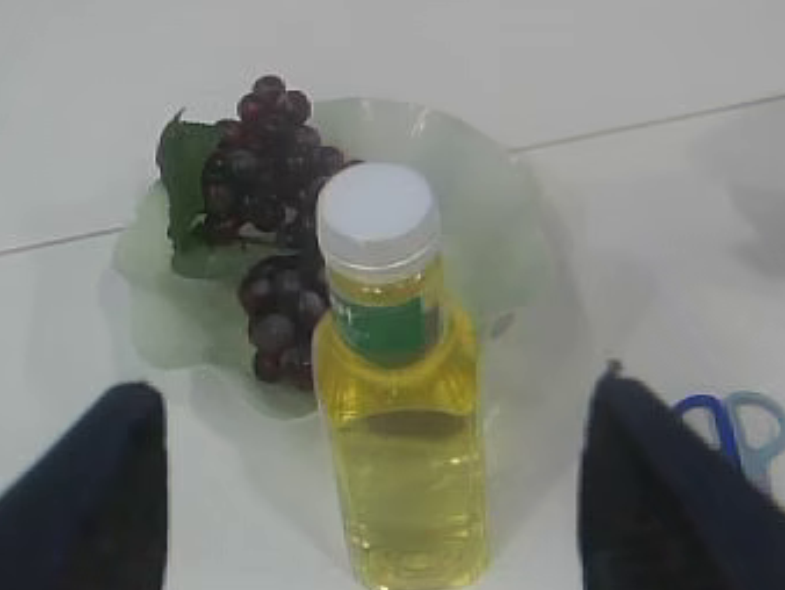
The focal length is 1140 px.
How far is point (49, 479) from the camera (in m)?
0.10
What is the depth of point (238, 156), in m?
0.58
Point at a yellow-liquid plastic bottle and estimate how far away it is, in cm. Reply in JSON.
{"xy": [393, 344], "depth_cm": 38.8}
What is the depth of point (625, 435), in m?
0.10
